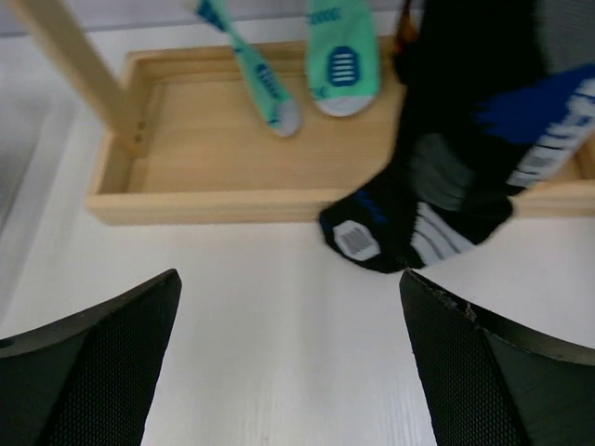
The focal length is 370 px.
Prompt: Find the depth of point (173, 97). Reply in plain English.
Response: In this image, the depth of point (173, 97) is roughly 50.8 cm.

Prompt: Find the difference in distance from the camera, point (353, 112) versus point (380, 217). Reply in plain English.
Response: Along the optical axis, point (353, 112) is offset behind point (380, 217) by 16.8 cm.

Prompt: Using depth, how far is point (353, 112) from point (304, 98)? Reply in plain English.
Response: distance from point (353, 112) to point (304, 98) is roughly 7.5 cm

